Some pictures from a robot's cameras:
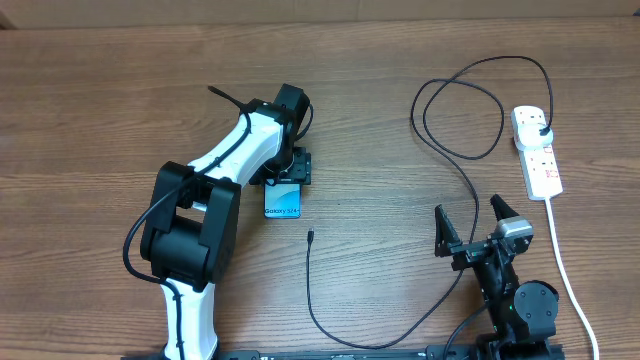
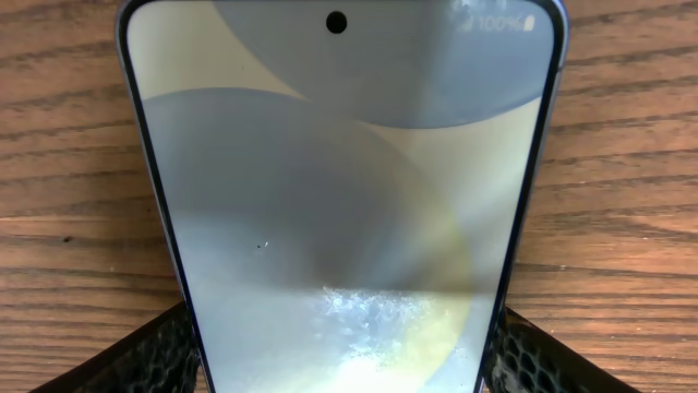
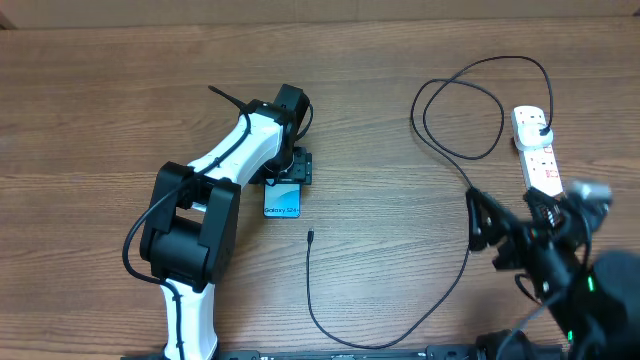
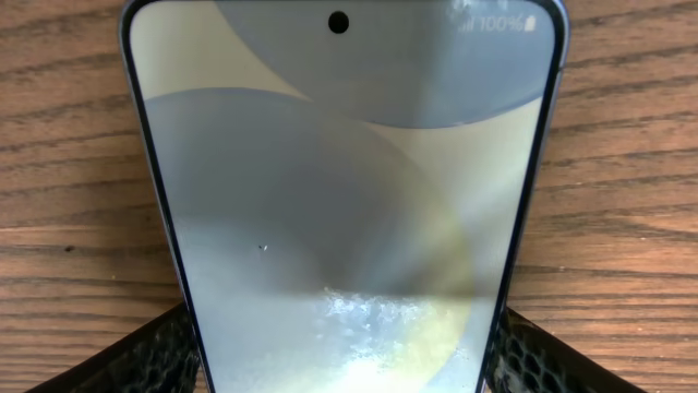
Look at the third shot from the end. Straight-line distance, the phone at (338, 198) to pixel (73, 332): 3.6 inches.
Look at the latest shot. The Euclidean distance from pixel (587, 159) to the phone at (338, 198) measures 2.1 inches.
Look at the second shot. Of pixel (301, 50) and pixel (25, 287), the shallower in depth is pixel (301, 50).
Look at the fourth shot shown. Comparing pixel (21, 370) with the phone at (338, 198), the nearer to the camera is the phone at (338, 198).
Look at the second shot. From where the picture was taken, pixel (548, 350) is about 2.7 inches away.
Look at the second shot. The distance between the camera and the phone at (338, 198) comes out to 2.8 inches.
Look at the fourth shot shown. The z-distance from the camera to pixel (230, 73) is 2.4 inches.
